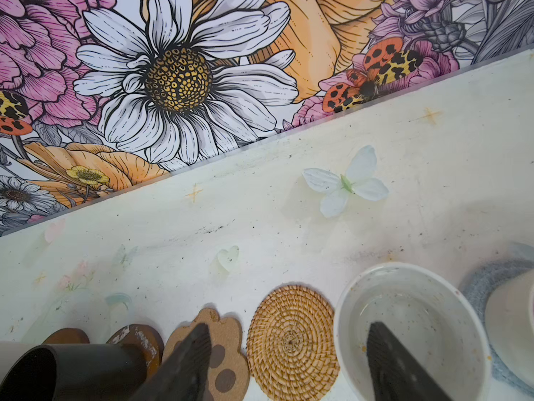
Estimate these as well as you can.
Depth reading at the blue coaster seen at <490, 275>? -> The depth of the blue coaster seen at <490, 275> is 9.1 inches.
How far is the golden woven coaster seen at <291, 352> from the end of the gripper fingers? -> The golden woven coaster seen at <291, 352> is located 7.5 inches from the end effector's fingertips.
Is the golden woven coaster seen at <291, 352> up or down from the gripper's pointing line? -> In the gripper's own frame, pointing straight at the golden woven coaster seen at <291, 352> requires the gripper to move down.
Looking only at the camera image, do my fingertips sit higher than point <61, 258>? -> No.
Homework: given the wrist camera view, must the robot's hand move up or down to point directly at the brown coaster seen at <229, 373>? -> In image space, the end effector points at the brown coaster seen at <229, 373> after moving down.
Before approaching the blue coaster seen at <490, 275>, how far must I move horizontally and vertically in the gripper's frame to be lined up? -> The alignment correction needed for the blue coaster seen at <490, 275> in the gripper frame is 7.7 inches to the right and 3.1 inches down.
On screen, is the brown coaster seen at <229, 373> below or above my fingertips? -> The brown coaster seen at <229, 373> appears below the fingertips in the picture.
